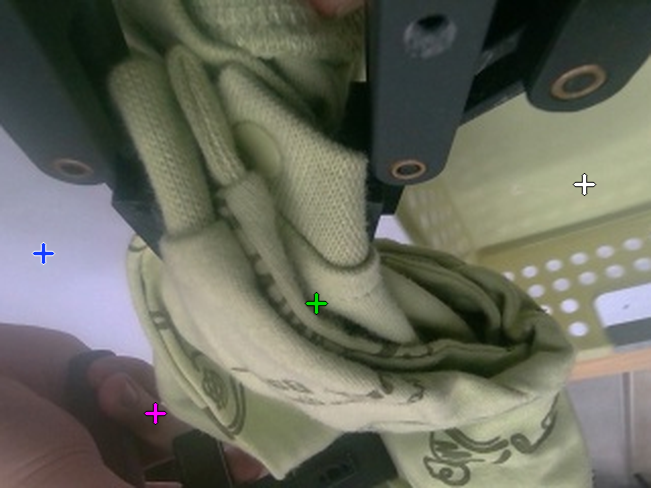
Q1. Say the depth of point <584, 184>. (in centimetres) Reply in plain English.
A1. 26.8 cm, roughly.

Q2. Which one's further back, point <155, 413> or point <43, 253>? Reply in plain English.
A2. Point <43, 253> lies farther out.

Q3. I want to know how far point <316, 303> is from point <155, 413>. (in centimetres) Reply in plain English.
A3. Around 13.5 cm.

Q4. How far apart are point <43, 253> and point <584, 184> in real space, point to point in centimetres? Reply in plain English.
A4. Straight line: 38.5 cm.

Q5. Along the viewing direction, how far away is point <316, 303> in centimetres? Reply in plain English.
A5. Roughly 8.9 cm.

